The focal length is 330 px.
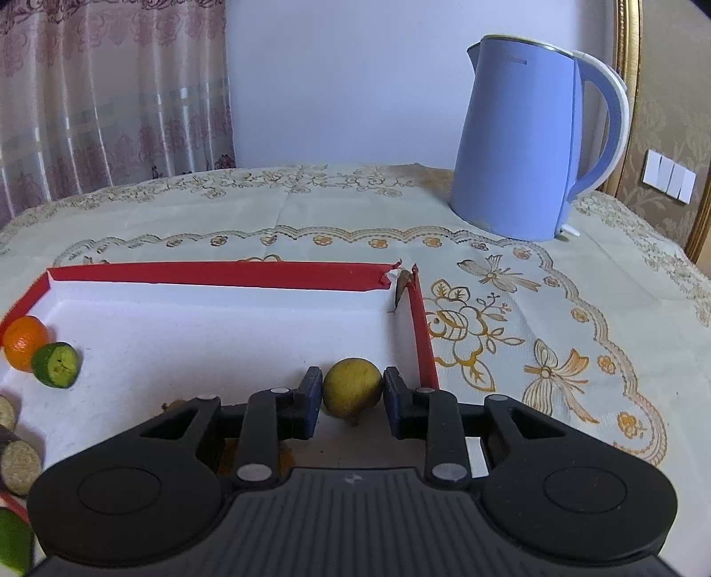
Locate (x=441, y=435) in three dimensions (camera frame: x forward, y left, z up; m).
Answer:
(0.070, -0.020, -0.032)

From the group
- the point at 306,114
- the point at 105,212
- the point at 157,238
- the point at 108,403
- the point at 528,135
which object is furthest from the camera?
the point at 306,114

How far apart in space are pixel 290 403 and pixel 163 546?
0.064 m

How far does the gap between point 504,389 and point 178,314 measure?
220mm

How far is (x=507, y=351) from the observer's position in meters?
0.201

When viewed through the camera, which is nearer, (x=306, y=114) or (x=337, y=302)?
(x=337, y=302)

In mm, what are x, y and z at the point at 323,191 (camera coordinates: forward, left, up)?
(417, 38, 136)

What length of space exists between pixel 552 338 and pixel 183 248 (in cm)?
32.9

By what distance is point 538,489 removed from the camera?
46 millimetres

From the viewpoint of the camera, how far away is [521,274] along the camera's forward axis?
276 mm

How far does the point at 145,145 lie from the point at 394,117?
2.525 feet

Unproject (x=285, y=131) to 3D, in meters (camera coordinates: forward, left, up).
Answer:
(1.012, 0.225, 0.553)

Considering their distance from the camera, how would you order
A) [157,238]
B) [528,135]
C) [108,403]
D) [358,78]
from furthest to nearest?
1. [358,78]
2. [157,238]
3. [528,135]
4. [108,403]

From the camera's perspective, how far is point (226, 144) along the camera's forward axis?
1106mm

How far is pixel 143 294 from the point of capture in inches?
8.54

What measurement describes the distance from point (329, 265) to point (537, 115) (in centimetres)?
26.8

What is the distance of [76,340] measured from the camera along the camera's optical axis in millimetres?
186

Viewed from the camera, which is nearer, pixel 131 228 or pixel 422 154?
pixel 131 228

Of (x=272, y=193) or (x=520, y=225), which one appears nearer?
(x=520, y=225)

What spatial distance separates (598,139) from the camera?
0.582 meters

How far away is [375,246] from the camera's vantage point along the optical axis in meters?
0.302

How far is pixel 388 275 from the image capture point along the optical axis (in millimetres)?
211

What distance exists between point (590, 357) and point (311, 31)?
42.29 inches
